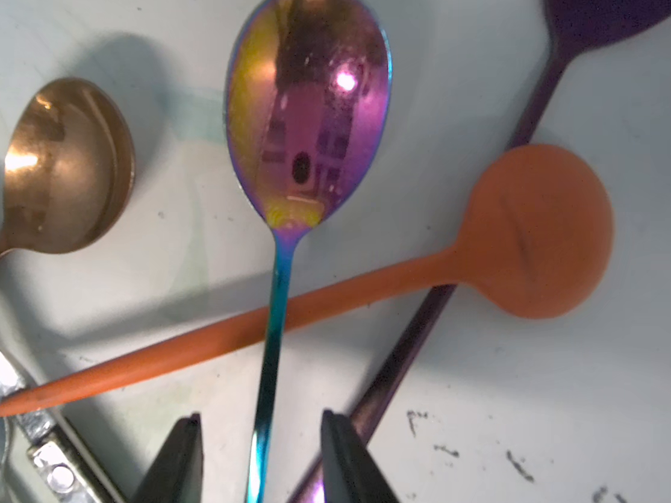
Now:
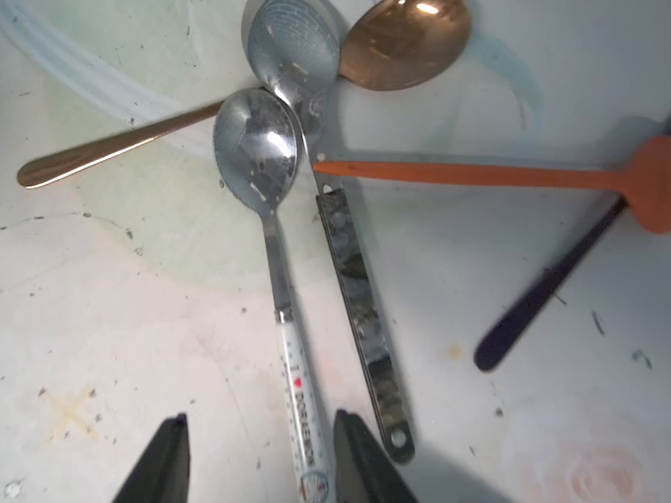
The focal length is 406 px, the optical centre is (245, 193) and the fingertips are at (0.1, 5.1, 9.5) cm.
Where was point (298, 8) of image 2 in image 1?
out of view
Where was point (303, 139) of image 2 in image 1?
out of view
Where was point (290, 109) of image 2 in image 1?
out of view
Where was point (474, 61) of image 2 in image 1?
[195, 140]
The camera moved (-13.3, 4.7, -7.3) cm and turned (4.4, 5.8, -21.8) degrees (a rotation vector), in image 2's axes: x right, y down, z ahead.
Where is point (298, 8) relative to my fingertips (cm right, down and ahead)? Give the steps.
Same point in image 1: out of view, so can't triangulate
Estimated depth ≈ 19.4 cm
Right of the camera ≈ 2.5 cm
Down from the camera ≈ -8.3 cm
From the fingertips = (right, down, depth) - fingertips = (2.5, -8.3, 19.4) - (0.1, 5.1, 9.5) = (2.4, -13.4, 9.9) cm
If I closed now, would that point be between the fingertips? no
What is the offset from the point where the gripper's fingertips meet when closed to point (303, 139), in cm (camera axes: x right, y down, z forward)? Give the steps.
Same point in image 1: out of view, so can't triangulate
Estimated depth ≈ 18.6 cm
Right of the camera ≈ 2.7 cm
Down from the camera ≈ -2.3 cm
From the fingertips = (right, down, depth) - fingertips = (2.7, -2.3, 18.6) - (0.1, 5.1, 9.5) = (2.6, -7.4, 9.1) cm
If I closed now, would that point be between the fingertips? no
